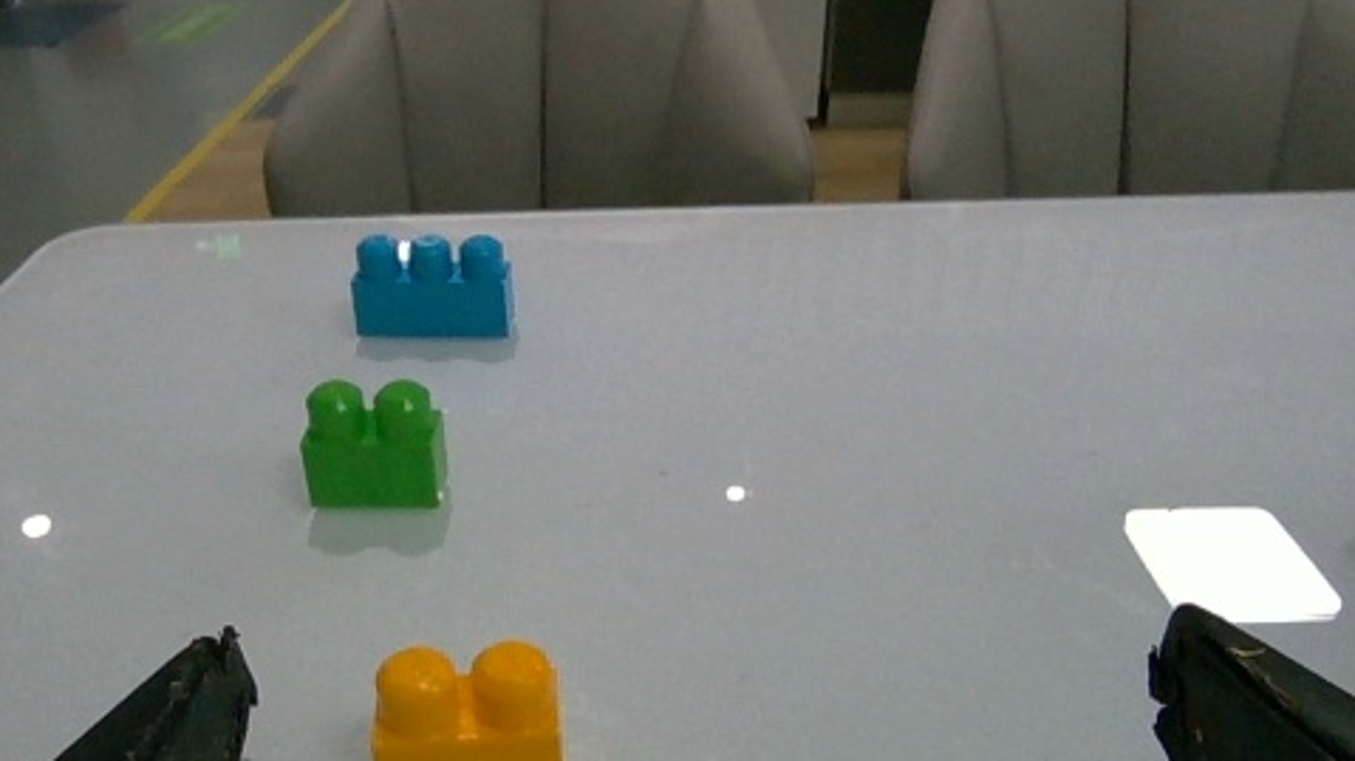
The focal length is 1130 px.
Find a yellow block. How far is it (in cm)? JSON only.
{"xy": [470, 731], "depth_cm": 37.4}
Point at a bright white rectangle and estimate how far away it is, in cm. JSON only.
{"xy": [1231, 564], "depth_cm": 49.2}
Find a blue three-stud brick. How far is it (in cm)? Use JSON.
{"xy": [428, 284], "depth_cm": 69.3}
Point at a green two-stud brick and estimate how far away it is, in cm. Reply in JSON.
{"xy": [374, 451], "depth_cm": 53.4}
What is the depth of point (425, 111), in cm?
100.1
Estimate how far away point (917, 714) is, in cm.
42.7
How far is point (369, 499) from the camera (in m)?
0.549
